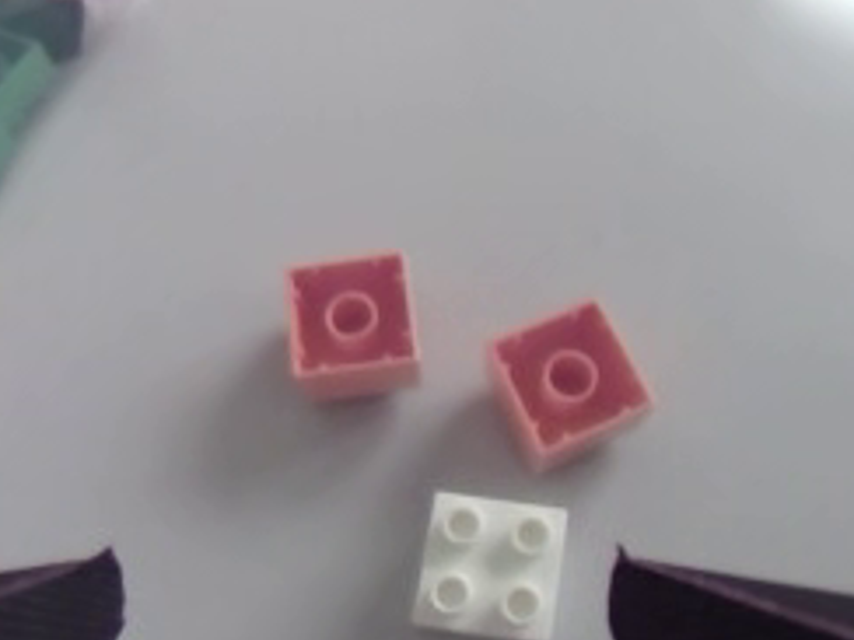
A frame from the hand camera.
narrower than 1 centimetre, the white brick? Reply YES or NO.
NO
Is it the orange bricks or the white brick that's farther from the camera?
The orange bricks
Using depth, how far is the white brick near (495,561) from the orange bricks near (351,326)? Give it in cm. A rough figure will do.
7 centimetres
